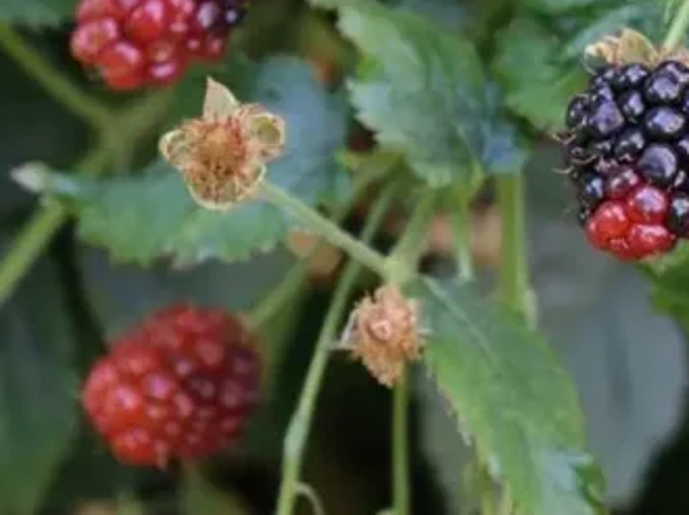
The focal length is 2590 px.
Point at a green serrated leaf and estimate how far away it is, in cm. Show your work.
Pixel: (247, 226)
Edges: (109, 251), (347, 109)
Span in pixels = √((347 - 109)² + (251 - 109)²) = 277 px
Real span ≈ 3.6 cm
Depth = focal length · real span / span in pixels = 2590 · 3.6 / 277 = 33.7 cm
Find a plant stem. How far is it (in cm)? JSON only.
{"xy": [305, 428], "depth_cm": 32.8}
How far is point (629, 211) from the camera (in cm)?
27.8
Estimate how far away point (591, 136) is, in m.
0.282
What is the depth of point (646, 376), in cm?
45.1
